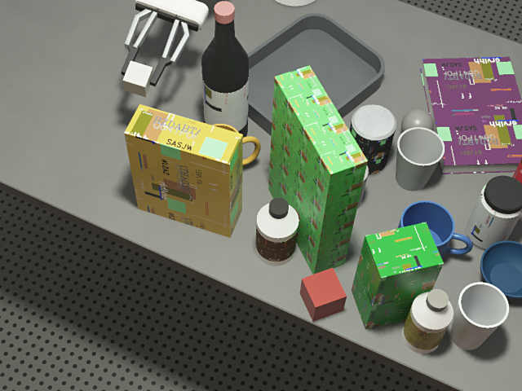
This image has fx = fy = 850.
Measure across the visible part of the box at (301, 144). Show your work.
Real span ≈ 25.1 cm
Edges: (274, 91), (350, 237)
Span in pixels = √((350 − 274)² + (237 − 91)²) = 165 px
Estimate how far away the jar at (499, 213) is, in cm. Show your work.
Real span ≈ 6.5 cm
Edges: (476, 203), (516, 221)
Span in pixels = √((516 − 476)² + (221 − 203)²) = 44 px
Distance = focal length × real span ÷ span in pixels = 850 × 6.5 ÷ 44 = 125.6 cm
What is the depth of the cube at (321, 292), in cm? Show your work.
Real span ≈ 6.8 cm
Edges: (315, 274), (330, 314)
Span in pixels = √((330 − 315)² + (314 − 274)²) = 43 px
Distance = focal length × real span ÷ span in pixels = 850 × 6.8 ÷ 43 = 134.4 cm
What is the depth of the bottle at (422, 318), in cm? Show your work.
Real span ≈ 5.9 cm
Edges: (409, 311), (446, 330)
Span in pixels = √((446 − 409)² + (330 − 311)²) = 42 px
Distance = focal length × real span ÷ span in pixels = 850 × 5.9 ÷ 42 = 119.4 cm
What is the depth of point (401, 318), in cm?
131.9
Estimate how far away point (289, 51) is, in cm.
161.8
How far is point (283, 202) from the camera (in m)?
1.285
